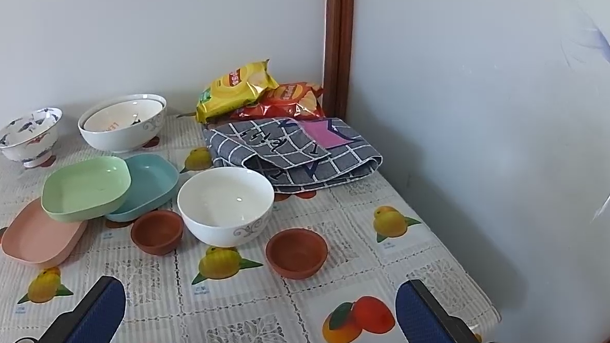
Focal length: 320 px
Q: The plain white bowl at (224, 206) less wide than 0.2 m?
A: yes
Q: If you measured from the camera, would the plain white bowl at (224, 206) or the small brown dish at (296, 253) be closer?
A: the small brown dish
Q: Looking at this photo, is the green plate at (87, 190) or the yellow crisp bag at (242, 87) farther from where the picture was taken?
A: the yellow crisp bag
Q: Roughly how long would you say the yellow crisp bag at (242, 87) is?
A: 0.163 m
